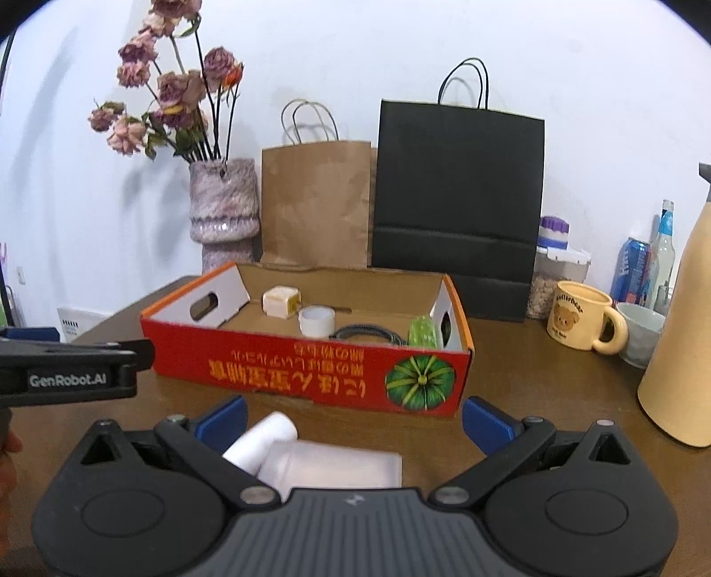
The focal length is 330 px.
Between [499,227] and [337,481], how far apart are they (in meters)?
0.417

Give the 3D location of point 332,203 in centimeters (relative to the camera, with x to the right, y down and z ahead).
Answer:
(-4.0, -19.2, 51.9)

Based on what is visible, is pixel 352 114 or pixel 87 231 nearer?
pixel 352 114

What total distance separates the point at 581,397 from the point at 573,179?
16.60 inches

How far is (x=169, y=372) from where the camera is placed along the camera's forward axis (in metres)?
0.315

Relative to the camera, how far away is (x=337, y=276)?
478 mm

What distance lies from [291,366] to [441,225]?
31.2cm

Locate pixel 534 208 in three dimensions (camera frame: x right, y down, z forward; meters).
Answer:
(0.262, -0.166, 0.418)

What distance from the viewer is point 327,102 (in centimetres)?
50.7

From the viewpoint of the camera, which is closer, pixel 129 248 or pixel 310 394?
pixel 310 394

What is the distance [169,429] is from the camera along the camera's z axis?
3.05 inches

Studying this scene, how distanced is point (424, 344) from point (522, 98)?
48.7 centimetres

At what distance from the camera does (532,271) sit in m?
0.454

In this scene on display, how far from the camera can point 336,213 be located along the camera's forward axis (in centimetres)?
52.2

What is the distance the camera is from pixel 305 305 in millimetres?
502

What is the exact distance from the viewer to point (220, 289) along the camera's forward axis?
44.4cm

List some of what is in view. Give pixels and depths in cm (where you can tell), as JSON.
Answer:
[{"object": "white tape roll", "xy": [317, 321], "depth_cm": 40.4}, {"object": "white bottle", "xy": [311, 457], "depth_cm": 18.7}, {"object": "coiled dark cable", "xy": [369, 330]}, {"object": "yellow bear mug", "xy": [582, 320], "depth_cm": 38.7}, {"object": "red cardboard box", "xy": [285, 369], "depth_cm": 28.3}, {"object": "white cube", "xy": [280, 302], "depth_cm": 45.6}]

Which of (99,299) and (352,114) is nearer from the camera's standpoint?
(352,114)
